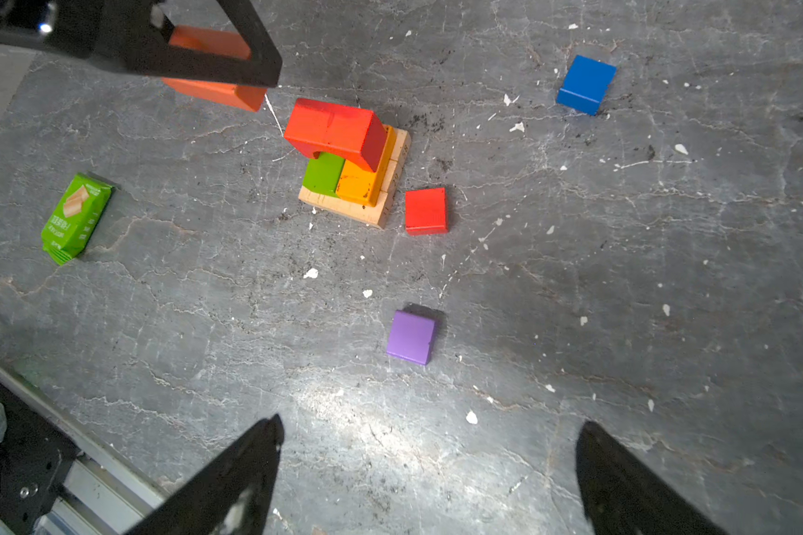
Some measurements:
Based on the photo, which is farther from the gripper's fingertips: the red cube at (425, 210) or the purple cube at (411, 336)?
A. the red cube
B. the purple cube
A
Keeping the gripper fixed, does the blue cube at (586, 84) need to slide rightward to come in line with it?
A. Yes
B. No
B
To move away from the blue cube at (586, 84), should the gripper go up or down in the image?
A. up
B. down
B
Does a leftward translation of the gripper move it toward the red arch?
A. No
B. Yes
B
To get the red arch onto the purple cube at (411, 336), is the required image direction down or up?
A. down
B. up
A
